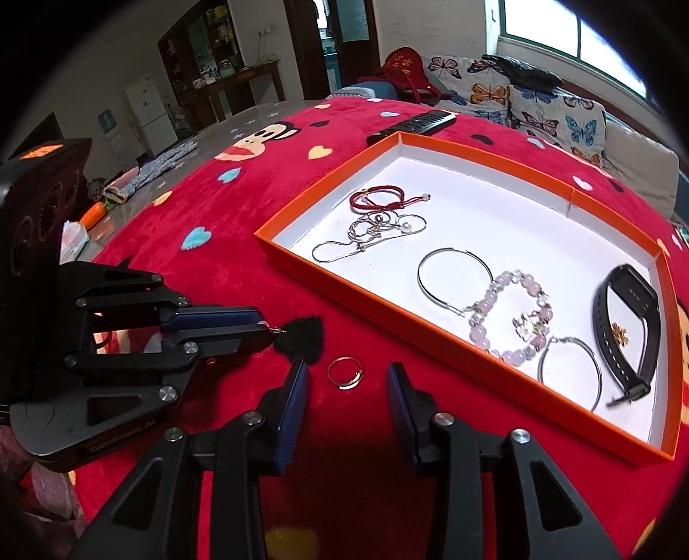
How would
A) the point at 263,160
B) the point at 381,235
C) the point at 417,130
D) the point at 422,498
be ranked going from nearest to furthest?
the point at 422,498 < the point at 381,235 < the point at 417,130 < the point at 263,160

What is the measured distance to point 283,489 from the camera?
0.316ft

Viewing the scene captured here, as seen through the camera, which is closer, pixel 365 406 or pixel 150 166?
pixel 365 406

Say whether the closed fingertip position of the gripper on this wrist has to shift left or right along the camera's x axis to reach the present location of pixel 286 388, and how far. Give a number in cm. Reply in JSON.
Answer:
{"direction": "left", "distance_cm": 2.4}

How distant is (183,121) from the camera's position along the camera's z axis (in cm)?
290.2

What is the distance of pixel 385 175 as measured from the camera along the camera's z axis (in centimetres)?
22.9

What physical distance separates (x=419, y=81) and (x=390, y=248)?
1504 mm

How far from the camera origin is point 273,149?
11.93 inches

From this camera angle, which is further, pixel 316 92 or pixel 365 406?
pixel 316 92

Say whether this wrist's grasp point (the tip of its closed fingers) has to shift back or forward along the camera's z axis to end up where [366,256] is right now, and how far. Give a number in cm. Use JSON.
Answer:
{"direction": "forward", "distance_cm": 4.2}

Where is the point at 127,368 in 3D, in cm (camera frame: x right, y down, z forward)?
(-9.0, 2.9, 7.8)

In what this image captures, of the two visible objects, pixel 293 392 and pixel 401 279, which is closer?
pixel 293 392

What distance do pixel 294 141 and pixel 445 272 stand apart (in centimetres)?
28.5

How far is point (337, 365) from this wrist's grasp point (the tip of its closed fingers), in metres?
0.006

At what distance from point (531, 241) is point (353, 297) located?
0.470 ft

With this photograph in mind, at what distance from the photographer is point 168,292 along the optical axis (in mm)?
125

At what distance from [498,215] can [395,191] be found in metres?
0.09

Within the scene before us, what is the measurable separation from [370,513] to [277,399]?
0.219 ft

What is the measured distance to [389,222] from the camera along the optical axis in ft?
0.62

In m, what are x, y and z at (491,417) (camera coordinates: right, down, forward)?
(0.069, 0.057, 0.102)

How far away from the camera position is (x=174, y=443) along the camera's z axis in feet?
0.20

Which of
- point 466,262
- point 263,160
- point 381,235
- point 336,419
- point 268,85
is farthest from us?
point 268,85

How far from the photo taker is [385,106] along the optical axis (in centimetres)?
37.5

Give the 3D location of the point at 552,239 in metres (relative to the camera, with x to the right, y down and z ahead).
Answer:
(0.162, -0.046, 0.157)

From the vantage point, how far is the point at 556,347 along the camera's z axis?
4.42 inches

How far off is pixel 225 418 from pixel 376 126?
14.61 inches

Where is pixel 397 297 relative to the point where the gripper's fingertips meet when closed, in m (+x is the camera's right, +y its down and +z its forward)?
(0.029, -0.037, 0.021)
